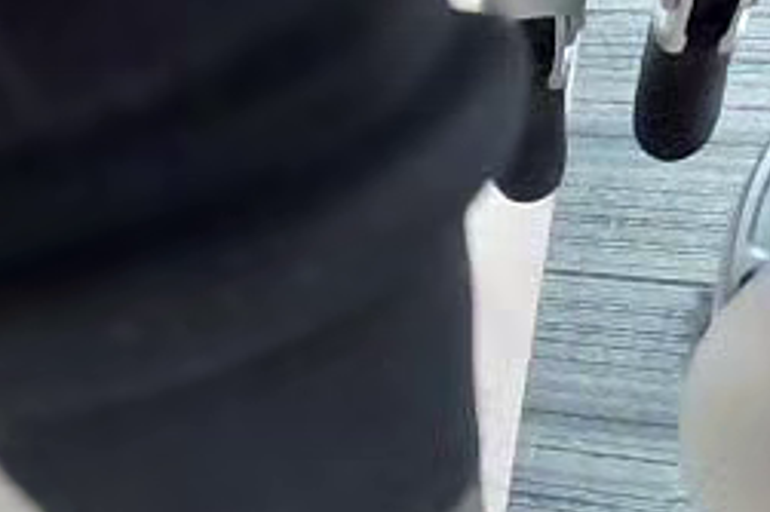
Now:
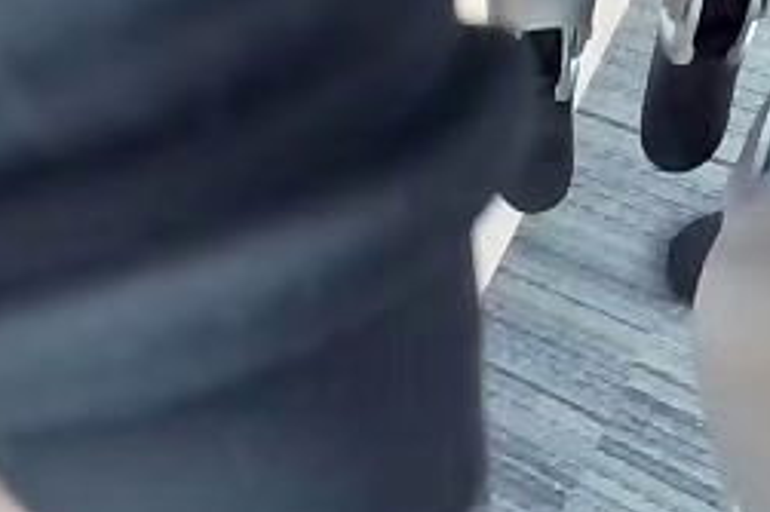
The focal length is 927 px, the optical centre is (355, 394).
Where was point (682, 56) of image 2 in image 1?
on the gripper
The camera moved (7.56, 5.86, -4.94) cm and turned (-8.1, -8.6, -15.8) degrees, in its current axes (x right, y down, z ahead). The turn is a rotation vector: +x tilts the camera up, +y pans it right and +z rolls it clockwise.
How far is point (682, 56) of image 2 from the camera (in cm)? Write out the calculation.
Same point in image 1: it moves with the camera, so can't triangulate
Depth by eye ~ 17.6 cm
